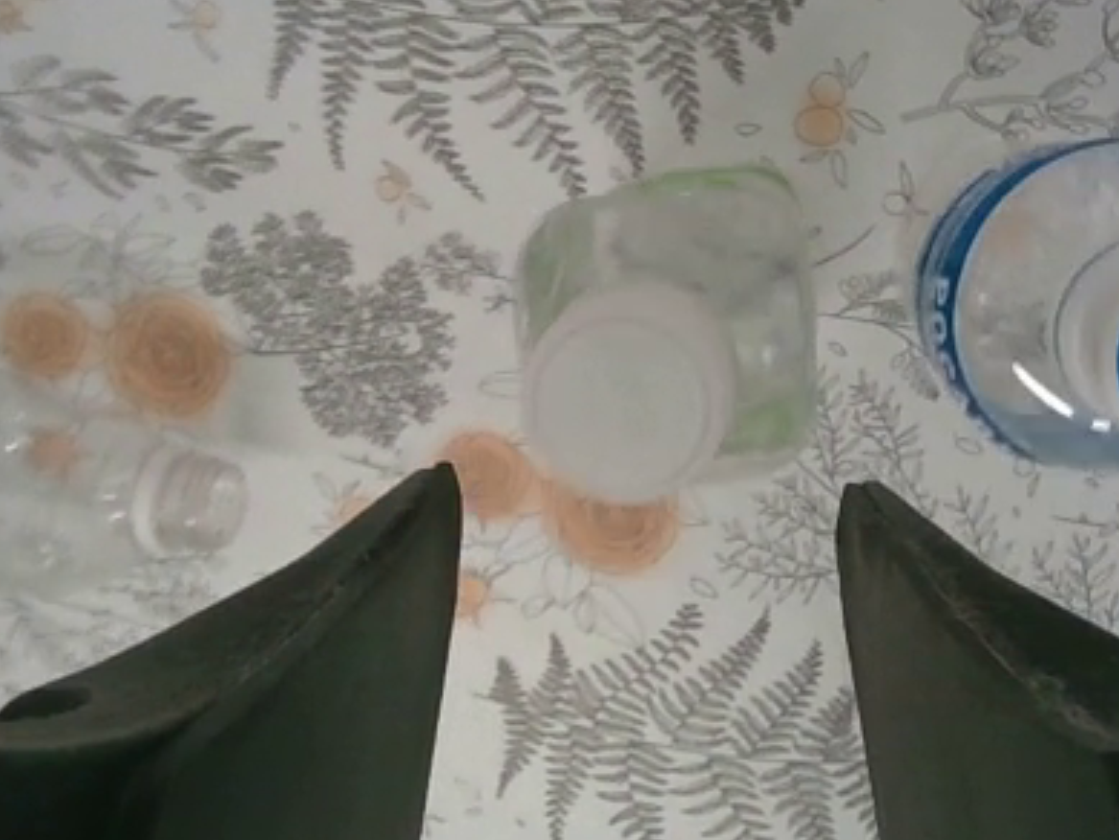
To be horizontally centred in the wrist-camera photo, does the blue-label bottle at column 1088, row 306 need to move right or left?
left
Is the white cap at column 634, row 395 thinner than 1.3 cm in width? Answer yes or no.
no
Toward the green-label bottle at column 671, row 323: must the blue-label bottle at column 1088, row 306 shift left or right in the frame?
left
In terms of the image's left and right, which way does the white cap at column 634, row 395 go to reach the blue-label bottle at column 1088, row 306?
right
